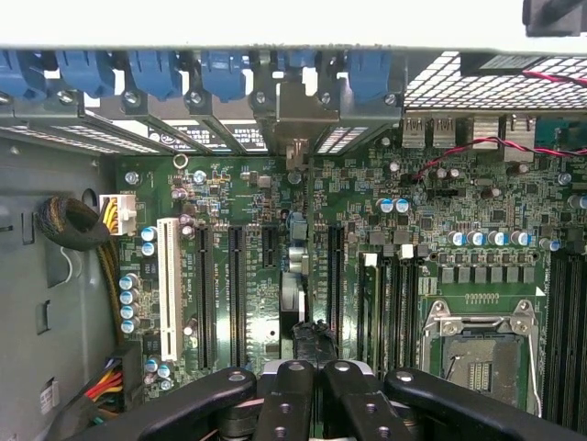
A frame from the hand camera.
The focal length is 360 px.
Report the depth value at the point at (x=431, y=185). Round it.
22 cm
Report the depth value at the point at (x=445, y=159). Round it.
22 cm
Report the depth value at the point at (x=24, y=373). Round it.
16 cm
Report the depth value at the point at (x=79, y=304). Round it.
20 cm
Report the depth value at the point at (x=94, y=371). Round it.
21 cm
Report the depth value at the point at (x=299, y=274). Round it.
17 cm
